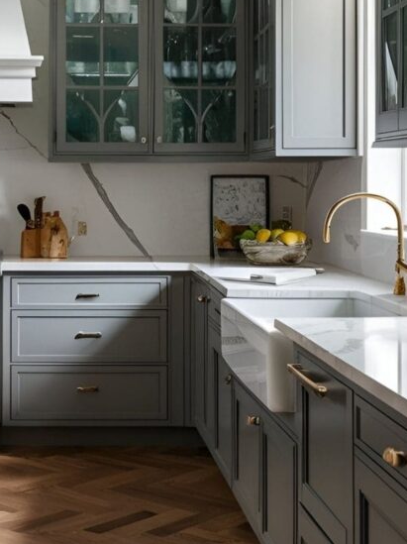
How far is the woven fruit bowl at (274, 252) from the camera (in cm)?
448.0
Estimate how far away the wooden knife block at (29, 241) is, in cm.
498.0
